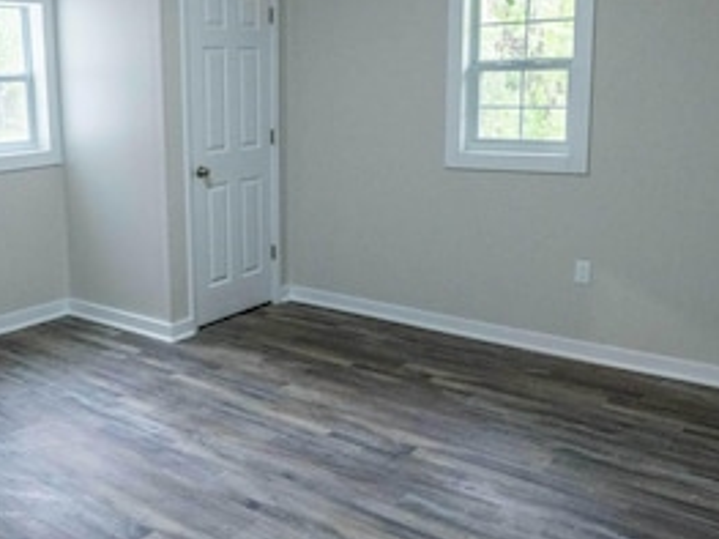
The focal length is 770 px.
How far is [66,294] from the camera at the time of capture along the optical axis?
4825mm

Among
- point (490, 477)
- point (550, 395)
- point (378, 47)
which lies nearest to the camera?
point (490, 477)

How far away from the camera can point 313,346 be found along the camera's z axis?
4464 millimetres

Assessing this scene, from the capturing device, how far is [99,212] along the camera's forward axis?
4.55 m

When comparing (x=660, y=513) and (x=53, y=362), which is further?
(x=53, y=362)

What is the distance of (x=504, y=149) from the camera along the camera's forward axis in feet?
14.7

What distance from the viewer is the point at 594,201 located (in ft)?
13.9

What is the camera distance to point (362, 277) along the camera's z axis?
5.06 meters

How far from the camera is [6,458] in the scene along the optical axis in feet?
9.80

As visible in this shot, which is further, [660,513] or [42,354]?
[42,354]

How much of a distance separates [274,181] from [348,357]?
1.40 metres

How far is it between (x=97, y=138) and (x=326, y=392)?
6.73 feet

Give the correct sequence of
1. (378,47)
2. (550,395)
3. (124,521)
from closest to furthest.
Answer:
(124,521) → (550,395) → (378,47)

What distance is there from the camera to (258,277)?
5.09 metres

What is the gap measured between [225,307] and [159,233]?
2.46ft

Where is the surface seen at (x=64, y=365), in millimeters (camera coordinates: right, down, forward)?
(-1587, 515, 3975)

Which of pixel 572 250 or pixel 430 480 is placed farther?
pixel 572 250

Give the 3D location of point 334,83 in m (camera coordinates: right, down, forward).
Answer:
(-0.18, -1.17, 4.84)

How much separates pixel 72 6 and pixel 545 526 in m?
3.67

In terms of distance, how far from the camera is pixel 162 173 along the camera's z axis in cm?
419

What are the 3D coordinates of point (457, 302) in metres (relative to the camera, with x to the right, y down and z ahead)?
(0.53, 0.17, 4.76)

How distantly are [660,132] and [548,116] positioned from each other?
562 millimetres

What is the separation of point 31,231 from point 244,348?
60.9 inches
